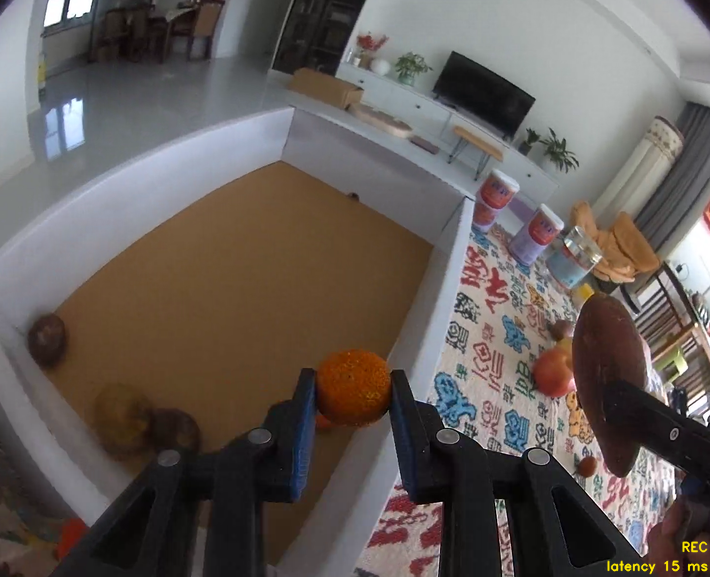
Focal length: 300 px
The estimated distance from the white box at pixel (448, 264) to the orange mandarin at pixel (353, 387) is 18.9 centimetres.
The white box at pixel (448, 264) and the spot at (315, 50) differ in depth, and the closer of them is the white box at pixel (448, 264).
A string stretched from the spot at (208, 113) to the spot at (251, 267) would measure 203.9 centimetres.
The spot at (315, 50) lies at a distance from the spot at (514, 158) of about 220.3 centimetres.
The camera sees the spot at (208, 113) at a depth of 168.7 centimetres.
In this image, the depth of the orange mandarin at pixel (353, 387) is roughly 10.7 centimetres.
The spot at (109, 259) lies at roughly 23.5 centimetres from the camera.
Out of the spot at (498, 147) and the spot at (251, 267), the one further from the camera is the spot at (498, 147).
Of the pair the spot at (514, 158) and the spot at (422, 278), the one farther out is the spot at (514, 158).
